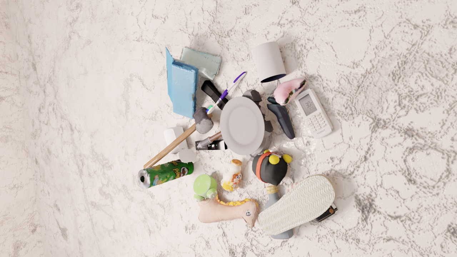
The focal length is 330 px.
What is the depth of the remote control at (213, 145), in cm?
119.5
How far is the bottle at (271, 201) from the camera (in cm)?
101.9
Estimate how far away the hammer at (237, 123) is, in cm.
109.3
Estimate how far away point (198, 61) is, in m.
1.121
